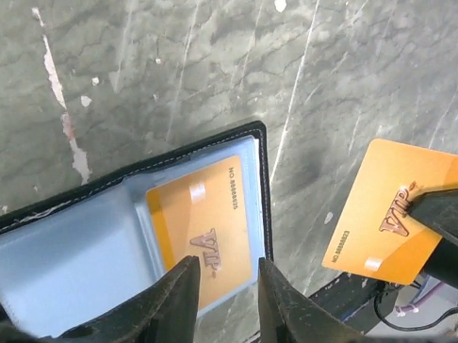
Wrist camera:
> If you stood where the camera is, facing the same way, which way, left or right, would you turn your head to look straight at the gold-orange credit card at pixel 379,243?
right
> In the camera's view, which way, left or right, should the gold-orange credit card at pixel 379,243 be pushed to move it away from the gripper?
right
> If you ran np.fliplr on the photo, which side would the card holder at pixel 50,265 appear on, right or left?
right
